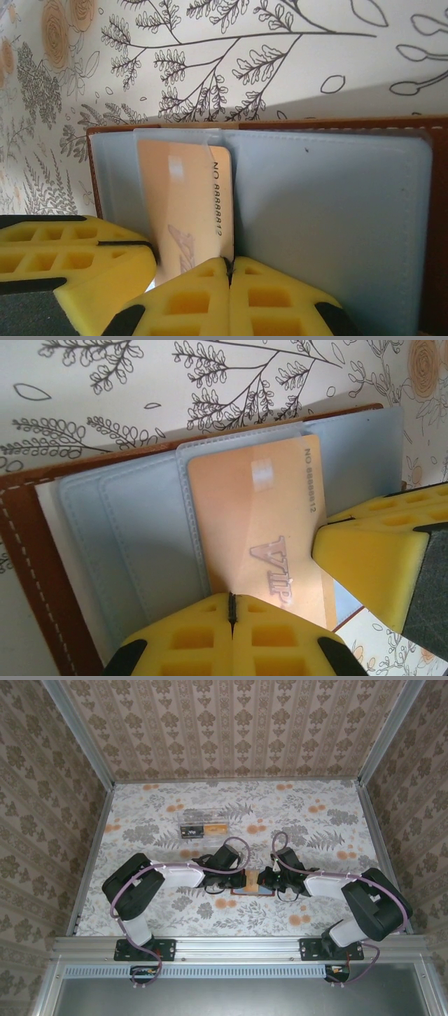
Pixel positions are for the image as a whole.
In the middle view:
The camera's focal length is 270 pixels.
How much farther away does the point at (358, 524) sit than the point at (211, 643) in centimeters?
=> 3.3 cm
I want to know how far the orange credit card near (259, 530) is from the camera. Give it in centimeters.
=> 9.6 cm
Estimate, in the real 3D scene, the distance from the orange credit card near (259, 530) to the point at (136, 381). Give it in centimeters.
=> 6.0 cm
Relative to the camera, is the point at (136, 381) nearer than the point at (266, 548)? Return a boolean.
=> True
